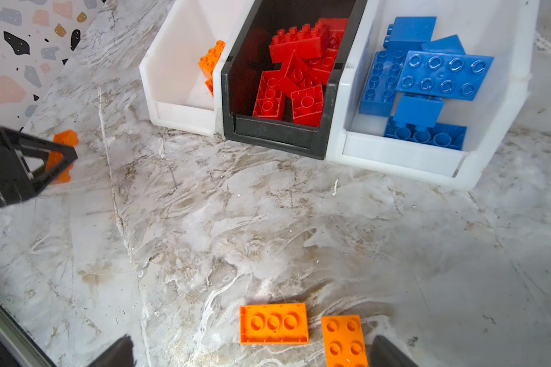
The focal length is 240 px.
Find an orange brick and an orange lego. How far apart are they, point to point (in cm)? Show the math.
Orange brick: pixel (208, 61), depth ≈ 34.4 cm
Orange lego: pixel (272, 324), depth ≈ 22.7 cm
Gap across the image ≈ 31.2 cm
Depth gap = 34.4 - 22.7 = 11.7 cm
Straight-line distance = √(gap across the image² + depth gap²) = √(31.2² + 11.7²) = 33.3 cm
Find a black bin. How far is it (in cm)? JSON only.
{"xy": [272, 15], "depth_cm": 29.1}
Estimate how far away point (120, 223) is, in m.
0.334
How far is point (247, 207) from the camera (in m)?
0.283
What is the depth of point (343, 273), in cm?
23.1
